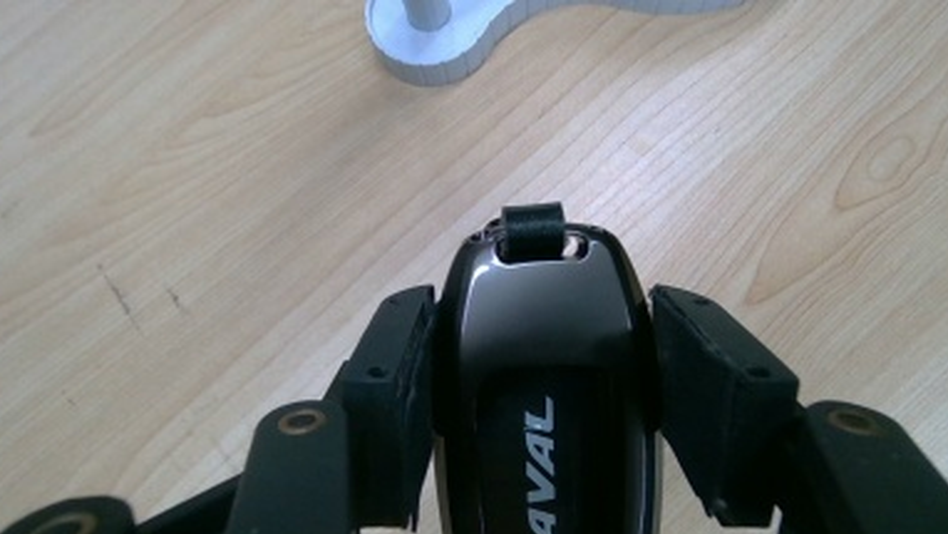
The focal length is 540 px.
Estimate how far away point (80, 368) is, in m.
0.24
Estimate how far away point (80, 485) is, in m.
0.23
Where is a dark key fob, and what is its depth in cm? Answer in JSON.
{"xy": [544, 366], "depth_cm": 9.2}
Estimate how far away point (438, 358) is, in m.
0.10
